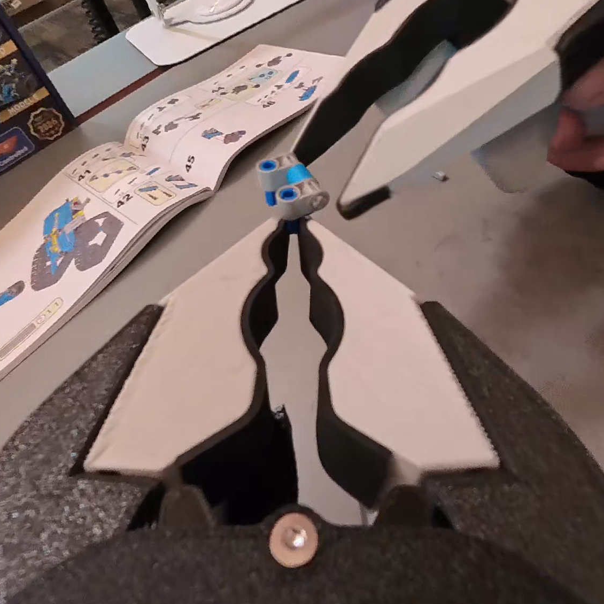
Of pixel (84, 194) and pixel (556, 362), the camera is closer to pixel (556, 362).
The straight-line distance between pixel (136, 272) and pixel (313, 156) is 17.3 centimeters.
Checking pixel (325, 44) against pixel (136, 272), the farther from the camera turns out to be pixel (325, 44).
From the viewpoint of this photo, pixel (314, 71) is 36.1 centimeters away.
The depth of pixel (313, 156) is 14.5 centimeters.
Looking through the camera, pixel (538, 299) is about 20.2 centimeters away.
